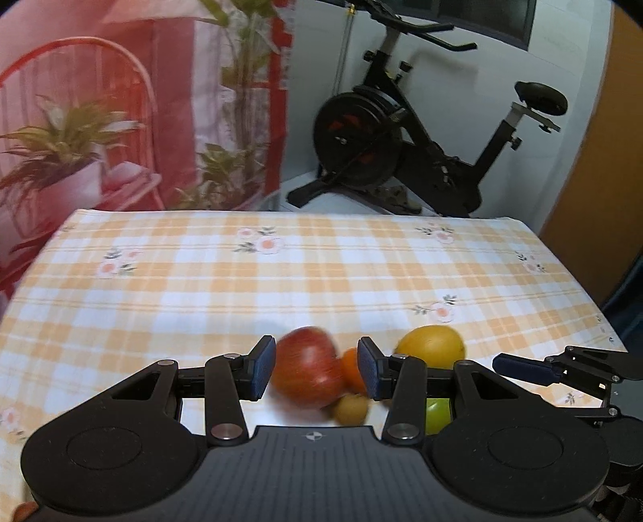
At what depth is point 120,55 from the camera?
1.123 feet

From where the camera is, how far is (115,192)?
490 mm

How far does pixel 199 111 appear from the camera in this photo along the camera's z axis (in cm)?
59.5

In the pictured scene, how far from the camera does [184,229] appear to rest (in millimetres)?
385

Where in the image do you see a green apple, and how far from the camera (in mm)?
(437,413), 187 mm

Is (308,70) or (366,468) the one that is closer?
(366,468)

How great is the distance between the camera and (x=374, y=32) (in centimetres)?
114.9

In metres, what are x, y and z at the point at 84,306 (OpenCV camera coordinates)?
(-0.260, 0.040, 0.264)

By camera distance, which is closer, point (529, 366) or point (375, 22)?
point (529, 366)

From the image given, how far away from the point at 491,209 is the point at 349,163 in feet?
2.380

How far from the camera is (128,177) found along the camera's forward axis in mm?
508

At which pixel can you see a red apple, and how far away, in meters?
(307, 371), 0.199 meters

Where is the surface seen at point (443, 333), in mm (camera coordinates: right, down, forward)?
(107, 51, 232)

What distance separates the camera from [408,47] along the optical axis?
109.2 centimetres

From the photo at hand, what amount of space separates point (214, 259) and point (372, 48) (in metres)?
1.484

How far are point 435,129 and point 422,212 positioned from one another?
427mm

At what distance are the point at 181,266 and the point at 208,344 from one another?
0.119m

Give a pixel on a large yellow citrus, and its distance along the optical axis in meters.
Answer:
[432,346], 0.225 meters

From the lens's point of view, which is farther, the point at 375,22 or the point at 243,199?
the point at 375,22

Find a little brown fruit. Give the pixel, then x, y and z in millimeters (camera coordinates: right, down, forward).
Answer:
(351, 409), at (28, 105, 210)

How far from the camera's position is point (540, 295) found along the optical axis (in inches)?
14.06
